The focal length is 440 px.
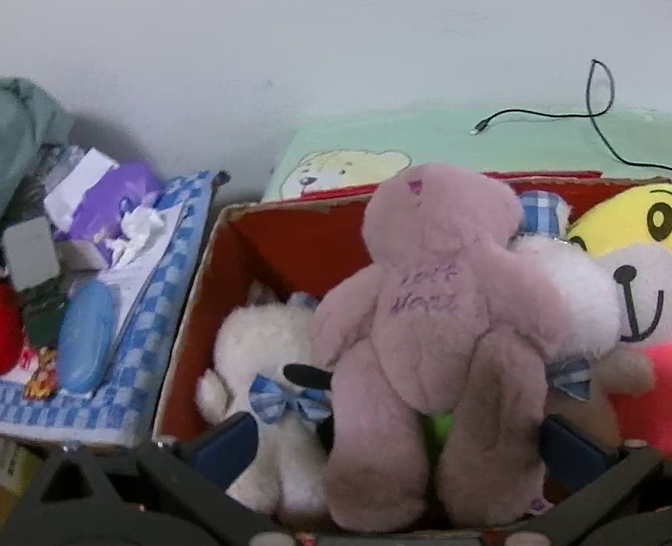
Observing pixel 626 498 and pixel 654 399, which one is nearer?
pixel 626 498

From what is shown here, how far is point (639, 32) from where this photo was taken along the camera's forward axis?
0.433 metres

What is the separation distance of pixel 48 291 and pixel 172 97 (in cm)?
34.1

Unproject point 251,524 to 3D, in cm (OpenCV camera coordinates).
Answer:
(-1.5, 4.1, 6.2)

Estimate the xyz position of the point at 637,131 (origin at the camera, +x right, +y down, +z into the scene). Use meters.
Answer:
(0.413, -0.214, 0.483)

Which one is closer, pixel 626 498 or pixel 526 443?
pixel 626 498

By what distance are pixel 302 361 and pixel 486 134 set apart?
0.445m

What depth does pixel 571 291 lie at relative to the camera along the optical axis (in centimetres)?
15.6

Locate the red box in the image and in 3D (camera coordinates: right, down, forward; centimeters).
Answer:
(196, 297), at (-7.2, 1.1, 21.6)

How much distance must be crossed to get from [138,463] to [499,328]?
12.1 cm

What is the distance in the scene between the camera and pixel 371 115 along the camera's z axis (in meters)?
0.607

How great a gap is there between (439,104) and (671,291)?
0.494m

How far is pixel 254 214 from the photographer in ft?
0.861

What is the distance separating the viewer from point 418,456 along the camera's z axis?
140 mm

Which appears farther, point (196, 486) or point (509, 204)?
point (509, 204)

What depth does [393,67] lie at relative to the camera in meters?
0.555

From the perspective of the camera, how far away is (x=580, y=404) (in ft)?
0.531

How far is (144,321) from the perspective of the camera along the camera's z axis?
1.379 feet
